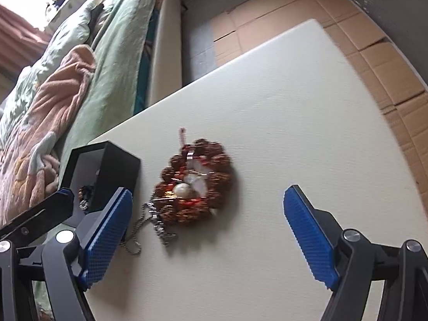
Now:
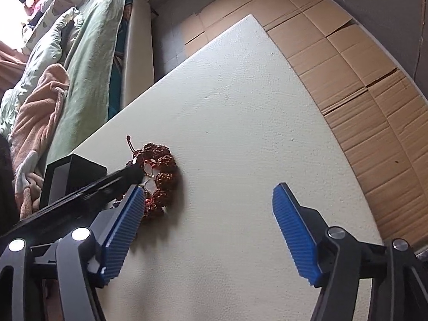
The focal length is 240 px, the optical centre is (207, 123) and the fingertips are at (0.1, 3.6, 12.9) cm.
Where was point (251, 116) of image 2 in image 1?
[318, 122]
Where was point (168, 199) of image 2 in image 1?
[220, 201]
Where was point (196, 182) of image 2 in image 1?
[254, 185]
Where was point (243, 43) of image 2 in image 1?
[306, 47]
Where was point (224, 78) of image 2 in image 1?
[288, 80]
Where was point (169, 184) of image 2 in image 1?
[224, 185]
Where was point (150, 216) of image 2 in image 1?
[197, 218]
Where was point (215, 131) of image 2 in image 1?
[279, 133]
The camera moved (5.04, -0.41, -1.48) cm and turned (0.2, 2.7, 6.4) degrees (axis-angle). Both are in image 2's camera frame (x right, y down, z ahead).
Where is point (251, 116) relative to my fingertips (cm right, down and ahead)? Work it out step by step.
In image 1: (318, 122)
Lens distortion: too large to triangulate
Depth by eye: about 22.0 cm
Right of the camera = (x - centre x) * depth / focal length = (251 - 207) * 22.0 / 240 = 4.0 cm
Down from the camera = (y - centre y) * depth / focal length = (116 - 123) * 22.0 / 240 = -0.6 cm
Offset = (right, down, depth) - fingertips = (4.0, -0.6, 22.0) - (0.1, 3.6, 12.9) = (3.9, -4.2, 9.1) cm
Is that point where the fingertips would close? no
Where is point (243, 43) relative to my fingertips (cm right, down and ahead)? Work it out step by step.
In image 1: (306, 47)
Lens distortion: too large to triangulate
Depth by eye: about 26.8 cm
Right of the camera: about 4.2 cm
Down from the camera: about -9.4 cm
Offset = (right, down, depth) - fingertips = (4.2, -9.4, 26.8) - (0.1, 3.6, 12.9) = (4.1, -13.0, 13.9) cm
Is that point where the fingertips would close? no
